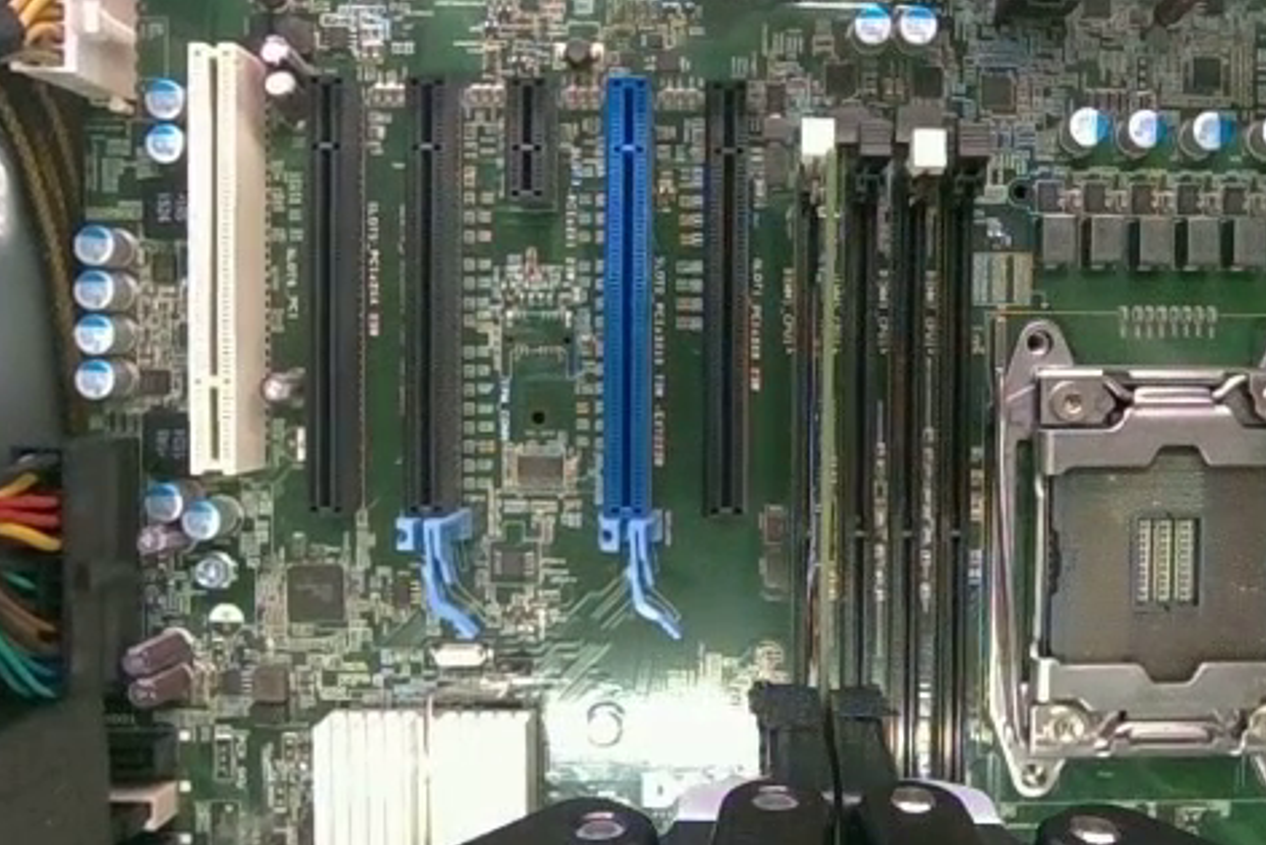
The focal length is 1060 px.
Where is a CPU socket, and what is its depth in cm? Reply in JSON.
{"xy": [1170, 599], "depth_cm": 22.9}
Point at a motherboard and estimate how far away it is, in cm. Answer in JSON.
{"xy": [1004, 304], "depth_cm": 22.9}
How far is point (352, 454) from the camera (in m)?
0.222
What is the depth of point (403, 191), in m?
0.221
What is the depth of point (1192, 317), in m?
0.230
